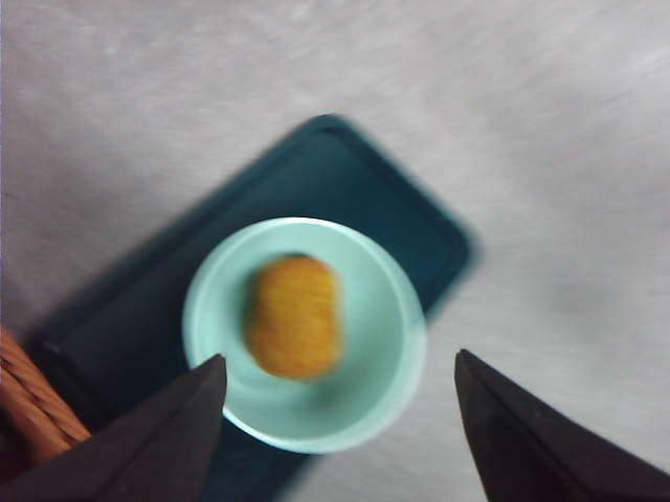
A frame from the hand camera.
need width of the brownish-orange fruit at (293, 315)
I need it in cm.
Best guess: 5.6 centimetres.

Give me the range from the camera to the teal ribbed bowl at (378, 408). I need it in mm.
I'd estimate 256 millimetres.

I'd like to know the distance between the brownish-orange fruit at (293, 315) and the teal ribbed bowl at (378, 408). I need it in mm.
Roughly 68 millimetres in a straight line.

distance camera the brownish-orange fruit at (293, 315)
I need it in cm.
26.4 centimetres from the camera.

